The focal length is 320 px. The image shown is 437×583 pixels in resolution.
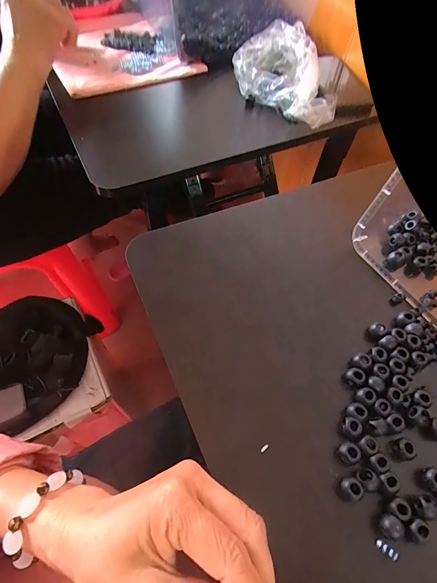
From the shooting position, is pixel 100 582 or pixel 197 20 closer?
pixel 100 582

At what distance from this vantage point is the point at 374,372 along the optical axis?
279mm

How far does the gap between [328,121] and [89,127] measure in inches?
14.97

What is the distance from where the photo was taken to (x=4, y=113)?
42.4cm

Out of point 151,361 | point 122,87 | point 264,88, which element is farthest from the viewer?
point 151,361

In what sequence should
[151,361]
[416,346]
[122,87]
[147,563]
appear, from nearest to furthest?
[147,563], [416,346], [122,87], [151,361]

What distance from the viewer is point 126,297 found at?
4.186 feet

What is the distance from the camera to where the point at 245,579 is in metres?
0.149

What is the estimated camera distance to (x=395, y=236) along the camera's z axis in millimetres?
354

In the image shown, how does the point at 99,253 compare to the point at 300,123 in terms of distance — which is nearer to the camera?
the point at 300,123

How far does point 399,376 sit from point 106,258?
1.092 meters

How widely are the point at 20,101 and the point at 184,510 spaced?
54.7 cm

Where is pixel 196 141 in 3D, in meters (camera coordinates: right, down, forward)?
(-0.039, -0.269, 0.578)

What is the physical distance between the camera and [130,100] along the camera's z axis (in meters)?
0.551

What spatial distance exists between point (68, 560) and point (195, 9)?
0.753 metres

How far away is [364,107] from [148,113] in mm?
364

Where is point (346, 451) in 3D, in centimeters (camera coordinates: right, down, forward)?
(9.7, 12.2, 24.5)

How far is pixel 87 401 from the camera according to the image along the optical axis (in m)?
0.552

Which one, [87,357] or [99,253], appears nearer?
[87,357]

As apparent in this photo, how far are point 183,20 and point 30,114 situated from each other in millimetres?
304

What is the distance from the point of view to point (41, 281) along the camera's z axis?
4.013 ft

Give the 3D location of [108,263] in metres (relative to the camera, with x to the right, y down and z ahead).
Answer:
(-0.410, -0.105, 1.204)

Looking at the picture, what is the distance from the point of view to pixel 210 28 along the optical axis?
63.3 cm
